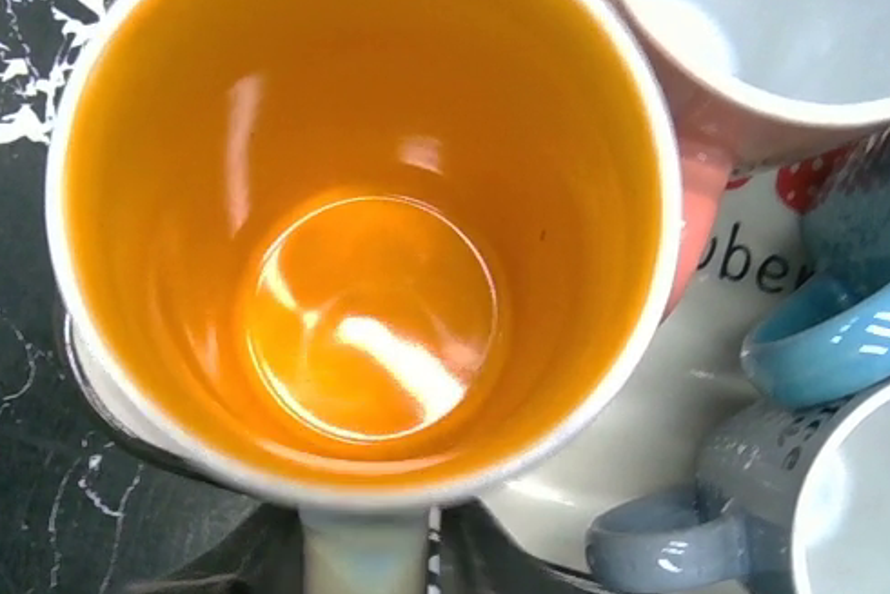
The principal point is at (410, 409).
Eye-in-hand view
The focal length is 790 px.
Estimate the position of the handle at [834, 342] with respect to the gripper's fingertips: three numbers x, y, z in inches, camera axes x right, y down, z forward.
Answer: (3.4, -1.2, -0.1)
